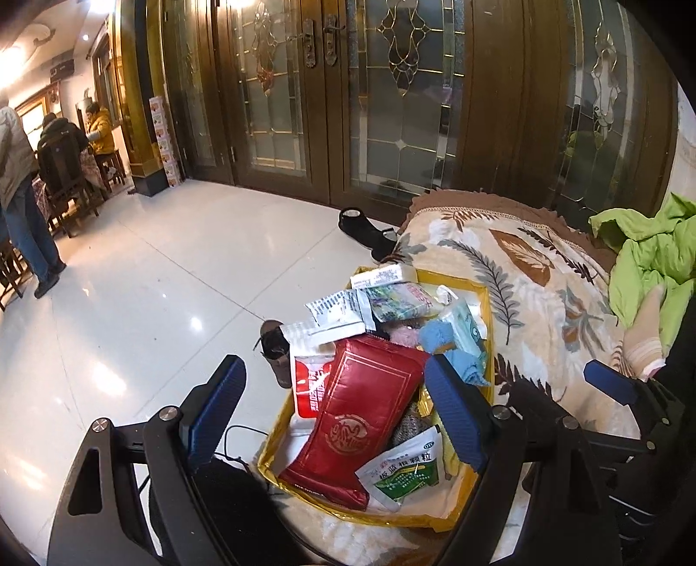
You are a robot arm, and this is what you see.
Point 430,262 appears at a camera distance of 16.8 in.
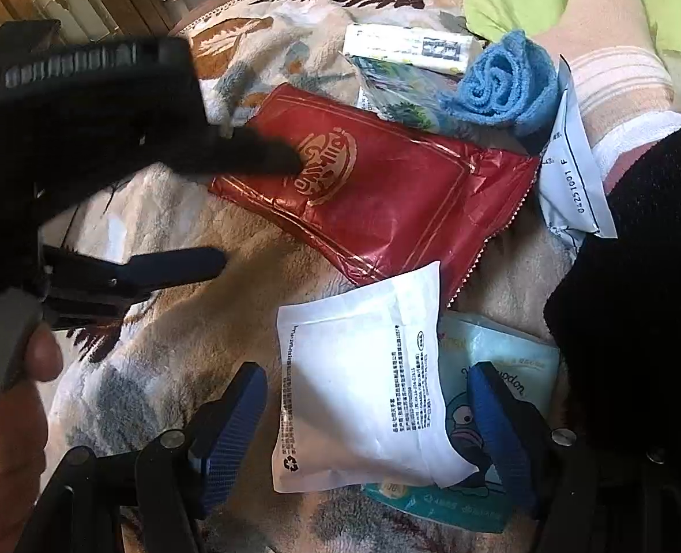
Point 178,433 appears at a camera distance of 3.1 in.
